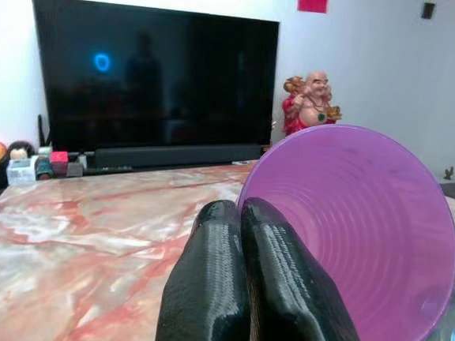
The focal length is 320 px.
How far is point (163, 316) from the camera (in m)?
0.060
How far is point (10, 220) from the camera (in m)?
0.510
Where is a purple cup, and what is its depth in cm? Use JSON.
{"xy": [366, 207], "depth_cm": 13.3}
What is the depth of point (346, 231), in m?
0.144
